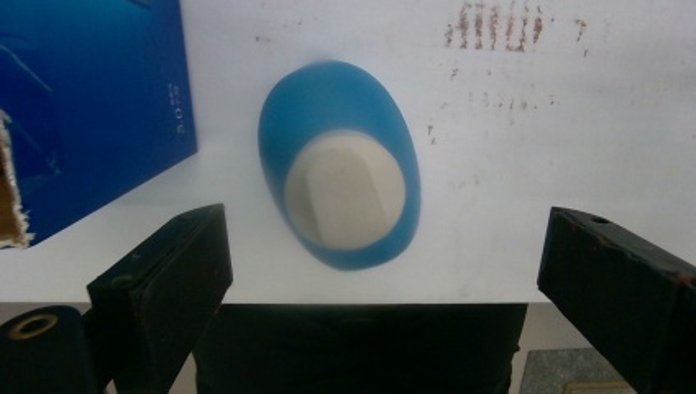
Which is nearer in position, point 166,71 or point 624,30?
point 166,71

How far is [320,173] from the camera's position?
0.100m

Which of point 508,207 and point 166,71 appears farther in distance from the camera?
point 508,207

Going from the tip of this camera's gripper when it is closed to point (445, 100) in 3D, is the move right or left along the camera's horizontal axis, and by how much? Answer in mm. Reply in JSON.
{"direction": "right", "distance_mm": 73}

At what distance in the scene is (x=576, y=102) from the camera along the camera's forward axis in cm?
30.9

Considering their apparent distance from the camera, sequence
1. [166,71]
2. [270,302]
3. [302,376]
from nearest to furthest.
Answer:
1. [166,71]
2. [270,302]
3. [302,376]

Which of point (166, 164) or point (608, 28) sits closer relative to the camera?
point (166, 164)

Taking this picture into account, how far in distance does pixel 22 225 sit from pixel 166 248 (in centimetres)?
8.6

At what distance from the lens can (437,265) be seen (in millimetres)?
350

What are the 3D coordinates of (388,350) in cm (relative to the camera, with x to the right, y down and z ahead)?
(5.9, 22.4, 52.1)

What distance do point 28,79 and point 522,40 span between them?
1.037 ft

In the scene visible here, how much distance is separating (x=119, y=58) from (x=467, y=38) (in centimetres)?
24.5

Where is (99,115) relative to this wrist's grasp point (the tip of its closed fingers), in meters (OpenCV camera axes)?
(-0.124, -0.045, 0.049)

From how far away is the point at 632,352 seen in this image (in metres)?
0.070

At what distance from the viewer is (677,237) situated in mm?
355

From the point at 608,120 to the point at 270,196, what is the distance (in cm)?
30.9

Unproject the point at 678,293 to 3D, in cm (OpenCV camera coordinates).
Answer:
(5.7, 1.6, 6.1)

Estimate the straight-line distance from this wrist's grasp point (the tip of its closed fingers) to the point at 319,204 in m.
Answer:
0.022

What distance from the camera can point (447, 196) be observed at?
0.327m

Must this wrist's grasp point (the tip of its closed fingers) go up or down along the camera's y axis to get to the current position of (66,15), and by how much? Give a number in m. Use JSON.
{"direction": "up", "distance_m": 0.079}

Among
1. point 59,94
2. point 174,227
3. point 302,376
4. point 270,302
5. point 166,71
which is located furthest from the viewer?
point 302,376

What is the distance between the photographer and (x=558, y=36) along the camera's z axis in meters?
0.291

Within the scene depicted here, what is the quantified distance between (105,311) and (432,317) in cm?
49.7

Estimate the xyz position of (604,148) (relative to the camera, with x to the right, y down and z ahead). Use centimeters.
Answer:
(23.5, -4.5, 32.3)

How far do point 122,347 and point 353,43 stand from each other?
27.2cm

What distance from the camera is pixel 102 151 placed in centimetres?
16.4

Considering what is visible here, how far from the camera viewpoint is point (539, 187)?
330 mm
